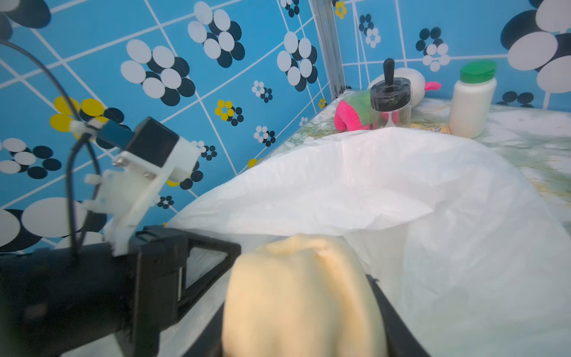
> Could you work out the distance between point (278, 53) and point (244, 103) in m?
0.153 metres or so.
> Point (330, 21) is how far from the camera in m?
I'd say 0.558 metres.
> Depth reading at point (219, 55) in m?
0.445 metres or so.
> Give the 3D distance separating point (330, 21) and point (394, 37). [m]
Looks like 0.190 metres.
